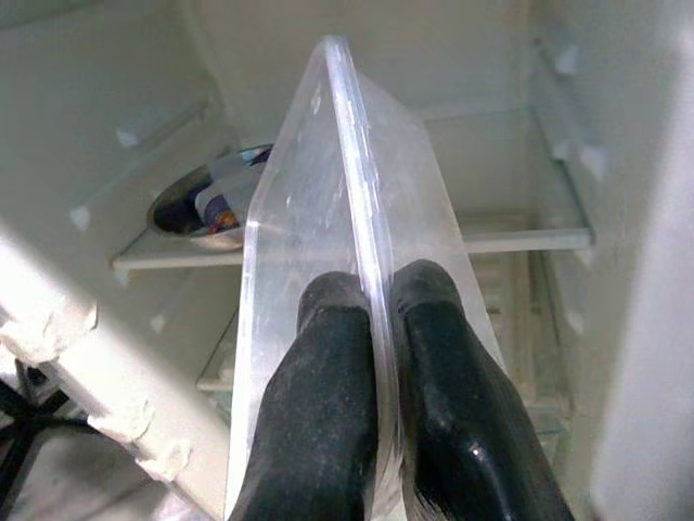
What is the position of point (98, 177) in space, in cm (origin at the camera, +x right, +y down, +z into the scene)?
(-21.7, -7.1, 38.7)

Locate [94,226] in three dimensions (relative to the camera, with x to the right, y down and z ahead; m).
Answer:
(-0.217, -0.028, 0.382)

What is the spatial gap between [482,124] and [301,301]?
0.459 m

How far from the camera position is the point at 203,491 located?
50.4cm

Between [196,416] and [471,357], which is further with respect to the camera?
[196,416]

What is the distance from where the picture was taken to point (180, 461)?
47.2 centimetres

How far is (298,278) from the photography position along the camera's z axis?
189 mm

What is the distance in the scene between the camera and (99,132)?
39.0 cm

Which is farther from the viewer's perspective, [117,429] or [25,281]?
[117,429]

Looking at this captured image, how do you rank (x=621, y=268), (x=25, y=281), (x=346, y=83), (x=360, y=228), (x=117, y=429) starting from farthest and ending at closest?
(x=117, y=429) → (x=25, y=281) → (x=621, y=268) → (x=346, y=83) → (x=360, y=228)

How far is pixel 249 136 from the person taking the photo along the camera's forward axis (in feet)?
1.859

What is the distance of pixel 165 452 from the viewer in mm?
451

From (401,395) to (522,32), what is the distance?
0.463 meters

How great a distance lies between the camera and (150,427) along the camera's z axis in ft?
1.424

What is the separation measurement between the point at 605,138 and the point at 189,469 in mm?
498

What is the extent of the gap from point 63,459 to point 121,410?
85.9 cm

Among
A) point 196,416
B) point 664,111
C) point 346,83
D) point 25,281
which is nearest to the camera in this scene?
point 346,83

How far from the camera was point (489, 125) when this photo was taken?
19.00 inches

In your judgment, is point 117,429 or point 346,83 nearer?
point 346,83

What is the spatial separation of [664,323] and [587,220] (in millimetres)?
111

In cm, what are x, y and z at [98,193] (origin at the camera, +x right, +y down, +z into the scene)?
(-21.7, -5.7, 38.6)

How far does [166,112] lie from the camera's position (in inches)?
18.18

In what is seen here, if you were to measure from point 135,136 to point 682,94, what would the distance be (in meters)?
0.427
